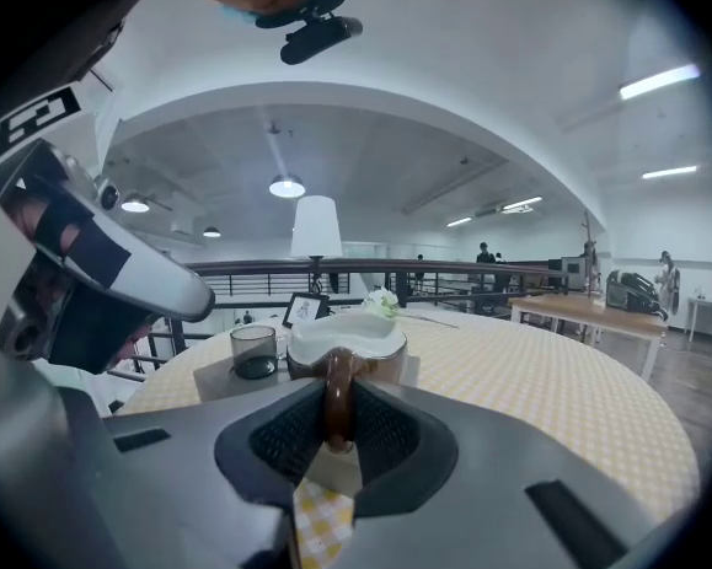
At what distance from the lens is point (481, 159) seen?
110.84 inches

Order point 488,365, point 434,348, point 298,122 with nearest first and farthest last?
1. point 488,365
2. point 434,348
3. point 298,122

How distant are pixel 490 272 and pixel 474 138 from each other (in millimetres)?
1176

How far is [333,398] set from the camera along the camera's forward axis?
0.308 ft

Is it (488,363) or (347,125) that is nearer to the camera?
(488,363)

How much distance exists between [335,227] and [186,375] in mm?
468

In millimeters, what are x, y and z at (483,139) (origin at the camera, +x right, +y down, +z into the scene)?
(1137, -1264, 1232)

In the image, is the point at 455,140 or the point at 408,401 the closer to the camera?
the point at 408,401

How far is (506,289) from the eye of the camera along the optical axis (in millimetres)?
2848

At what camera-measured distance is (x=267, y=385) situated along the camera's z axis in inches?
6.55

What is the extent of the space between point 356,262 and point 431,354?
686 mm

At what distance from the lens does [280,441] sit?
0.06 meters

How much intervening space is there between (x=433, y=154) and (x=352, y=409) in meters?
4.01

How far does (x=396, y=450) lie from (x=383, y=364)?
0.06 metres

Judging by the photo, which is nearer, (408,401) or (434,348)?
(408,401)

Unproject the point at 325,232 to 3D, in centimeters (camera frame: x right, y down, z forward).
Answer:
(-8.0, -13.7, 47.8)

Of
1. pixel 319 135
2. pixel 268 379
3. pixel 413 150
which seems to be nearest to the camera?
pixel 268 379

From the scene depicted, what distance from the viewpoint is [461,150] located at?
8.847 feet

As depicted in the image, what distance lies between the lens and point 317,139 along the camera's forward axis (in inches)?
100.62

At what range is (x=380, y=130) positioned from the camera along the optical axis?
2.44 meters

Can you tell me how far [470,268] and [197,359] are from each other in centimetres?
138.2

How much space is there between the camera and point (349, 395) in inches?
3.77

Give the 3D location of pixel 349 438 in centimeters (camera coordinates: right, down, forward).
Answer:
(-0.2, 9.0, 9.0)
